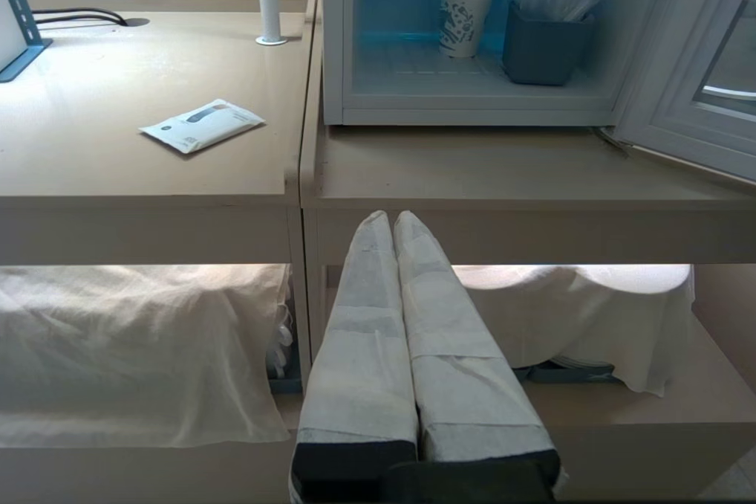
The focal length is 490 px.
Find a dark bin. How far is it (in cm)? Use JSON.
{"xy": [546, 44], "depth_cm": 56.0}
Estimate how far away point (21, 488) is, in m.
0.966
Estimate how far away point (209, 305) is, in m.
0.788
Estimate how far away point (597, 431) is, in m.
0.884
